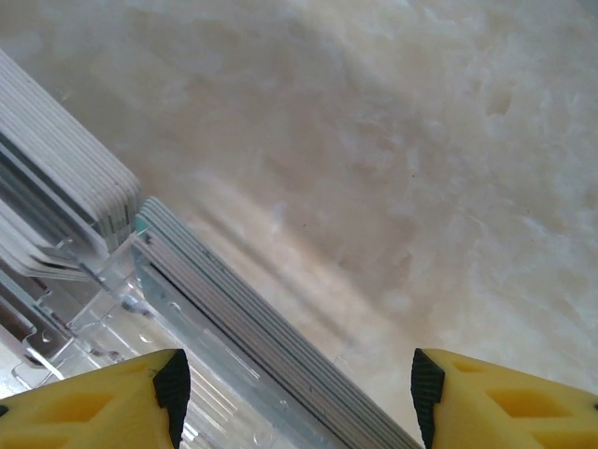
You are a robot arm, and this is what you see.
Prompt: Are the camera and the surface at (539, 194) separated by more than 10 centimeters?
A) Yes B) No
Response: A

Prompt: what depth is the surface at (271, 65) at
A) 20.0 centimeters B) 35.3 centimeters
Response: A

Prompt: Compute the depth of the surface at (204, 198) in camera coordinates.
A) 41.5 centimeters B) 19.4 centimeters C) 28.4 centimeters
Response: B

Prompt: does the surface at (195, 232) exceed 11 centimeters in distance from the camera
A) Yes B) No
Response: A

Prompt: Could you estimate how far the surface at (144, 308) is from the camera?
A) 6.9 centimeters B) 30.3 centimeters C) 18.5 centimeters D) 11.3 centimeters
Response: C

